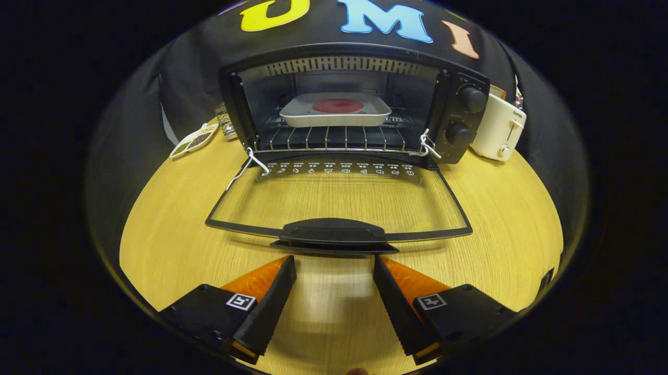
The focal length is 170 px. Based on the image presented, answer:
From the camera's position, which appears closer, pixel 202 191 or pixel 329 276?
pixel 329 276

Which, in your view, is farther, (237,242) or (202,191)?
(202,191)

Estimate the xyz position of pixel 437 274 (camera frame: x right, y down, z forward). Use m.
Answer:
(0.096, 0.094, 0.121)

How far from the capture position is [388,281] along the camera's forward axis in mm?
99

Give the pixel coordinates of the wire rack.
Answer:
(334, 140)

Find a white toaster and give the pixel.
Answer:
(499, 130)

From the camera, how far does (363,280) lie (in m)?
0.129

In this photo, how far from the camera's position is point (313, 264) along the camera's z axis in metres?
0.140

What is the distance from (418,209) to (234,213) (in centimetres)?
21.2

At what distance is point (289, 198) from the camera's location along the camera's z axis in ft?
0.612

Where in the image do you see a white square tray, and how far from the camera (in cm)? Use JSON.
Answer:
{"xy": [308, 117], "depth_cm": 20.4}

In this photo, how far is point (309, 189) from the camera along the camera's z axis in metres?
0.194

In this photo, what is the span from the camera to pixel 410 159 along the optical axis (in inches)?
8.57

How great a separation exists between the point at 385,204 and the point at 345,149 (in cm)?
9.9

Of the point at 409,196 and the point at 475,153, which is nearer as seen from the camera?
the point at 409,196

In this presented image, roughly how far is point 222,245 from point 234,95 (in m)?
0.206

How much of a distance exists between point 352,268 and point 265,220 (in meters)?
0.106

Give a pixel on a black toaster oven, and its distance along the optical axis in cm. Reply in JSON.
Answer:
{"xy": [460, 112], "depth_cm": 14.8}

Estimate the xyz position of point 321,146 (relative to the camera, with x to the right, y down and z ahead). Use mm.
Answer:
(-23, -67, 218)

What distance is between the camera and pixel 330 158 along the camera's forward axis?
0.230 metres

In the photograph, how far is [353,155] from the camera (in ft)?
0.745
